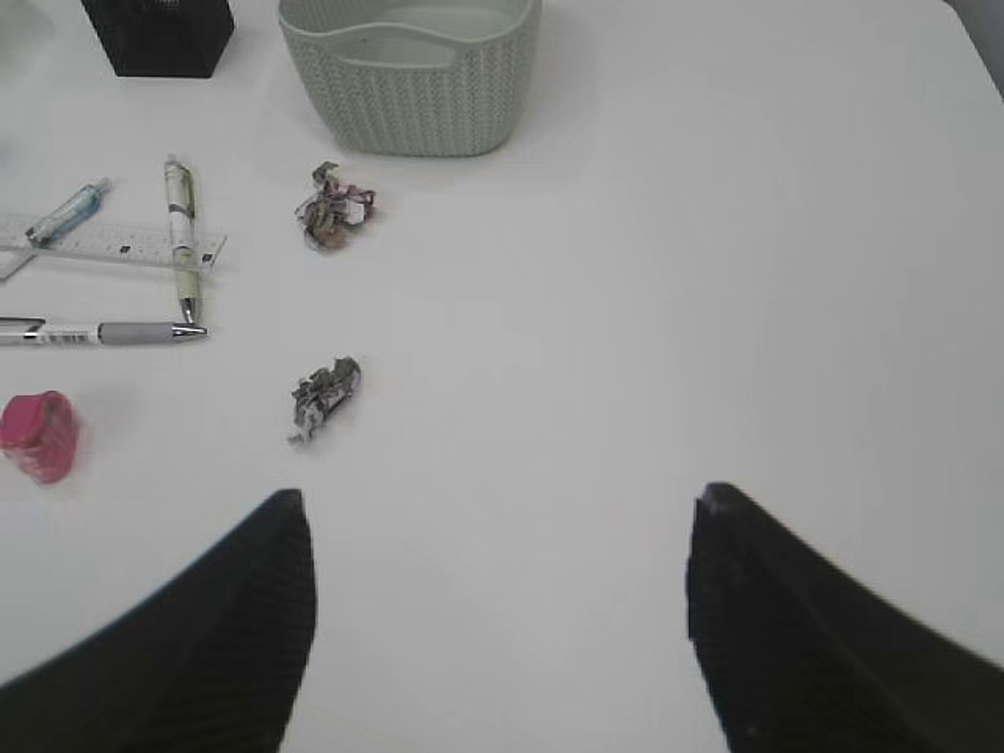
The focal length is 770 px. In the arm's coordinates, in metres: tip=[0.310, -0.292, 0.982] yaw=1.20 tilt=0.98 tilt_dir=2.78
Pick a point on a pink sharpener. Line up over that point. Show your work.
Pink sharpener: pixel (36, 435)
Where the gripper would land: (495, 704)
Gap right in the image ≈ -0.212 m
Gap up in the image ≈ 0.117 m
Image right, in the arm's axes = (cos(yaw), sin(yaw)) = (cos(1.20), sin(1.20)) = (0.362, 0.932)
Image up, in the arm's axes = (-sin(yaw), cos(yaw)) = (-0.932, 0.362)
Move = gap right · image right + gap up · image up = -0.212 · (0.362, 0.932) + 0.117 · (-0.932, 0.362) = (-0.186, -0.155) m
New position = tip + move = (0.310, -0.292) + (-0.186, -0.155) = (0.124, -0.447) m
Distance to move = √((-0.186)² + (-0.155)²) = 0.242 m
Lined up already (within 0.02 m)? 0.242 ≥ 0.02, so no
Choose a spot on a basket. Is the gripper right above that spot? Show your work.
Basket: pixel (411, 71)
Where the gripper would land: (495, 704)
Gap right in the image ≈ -0.044 m
Gap up in the image ≈ 0.328 m
Image right, in the arm's axes = (cos(yaw), sin(yaw)) = (cos(1.20), sin(1.20)) = (0.362, 0.932)
Image up, in the arm's axes = (-sin(yaw), cos(yaw)) = (-0.932, 0.362)
Move = gap right · image right + gap up · image up = -0.044 · (0.362, 0.932) + 0.328 · (-0.932, 0.362) = (-0.322, 0.078) m
New position = tip + move = (0.310, -0.292) + (-0.322, 0.078) = (-0.012, -0.214) m
Distance to move = √((-0.322)² + 0.078²) = 0.331 m
Lined up (within 0.02 m)? 0.331 ≥ 0.02, so no
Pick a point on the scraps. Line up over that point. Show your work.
Scraps: pixel (322, 391)
Where the gripper would land: (495, 704)
Gap right in the image ≈ -0.085 m
Gap up in the image ≈ 0.145 m
Image right, in the arm's axes = (cos(yaw), sin(yaw)) = (cos(1.20), sin(1.20)) = (0.362, 0.932)
Image up, in the arm's axes = (-sin(yaw), cos(yaw)) = (-0.932, 0.362)
Move = gap right · image right + gap up · image up = -0.085 · (0.362, 0.932) + 0.145 · (-0.932, 0.362) = (-0.166, -0.027) m
New position = tip + move = (0.310, -0.292) + (-0.166, -0.027) = (0.144, -0.319) m
Distance to move = √((-0.166)² + (-0.027)²) = 0.168 m
Lined up already (within 0.02 m)? 0.168 ≥ 0.02, so no
